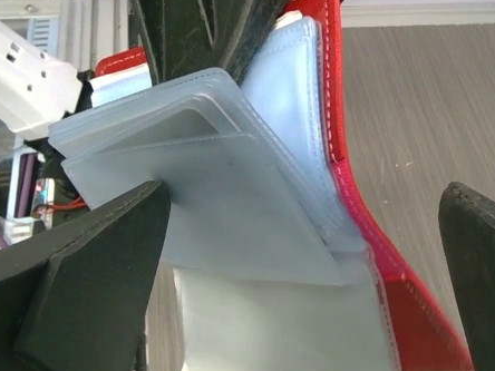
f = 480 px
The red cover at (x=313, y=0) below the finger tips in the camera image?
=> No.
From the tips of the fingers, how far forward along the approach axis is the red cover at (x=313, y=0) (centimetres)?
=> 4.3 centimetres ahead.
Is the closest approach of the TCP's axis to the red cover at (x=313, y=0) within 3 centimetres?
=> No
